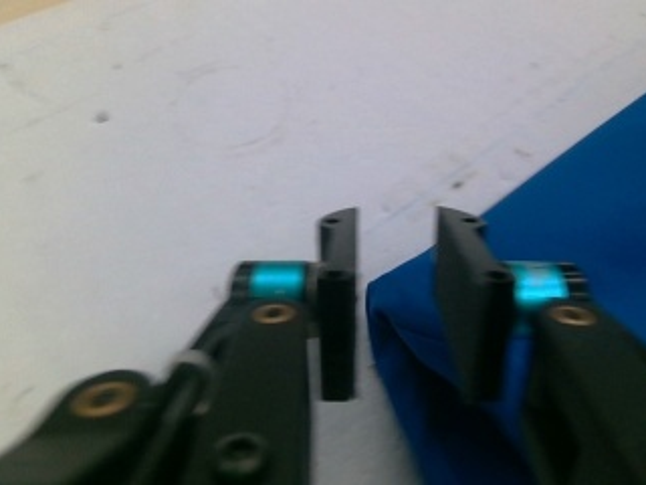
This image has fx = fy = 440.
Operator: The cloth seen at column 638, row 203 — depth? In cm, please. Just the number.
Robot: 14.0
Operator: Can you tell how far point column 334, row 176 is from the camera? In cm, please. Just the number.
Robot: 17.0
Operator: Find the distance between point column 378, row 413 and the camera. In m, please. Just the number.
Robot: 0.122
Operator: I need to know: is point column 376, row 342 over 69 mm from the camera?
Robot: yes
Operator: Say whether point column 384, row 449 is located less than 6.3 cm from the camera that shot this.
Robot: no
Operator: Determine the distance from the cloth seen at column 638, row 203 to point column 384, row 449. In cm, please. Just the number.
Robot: 11.7
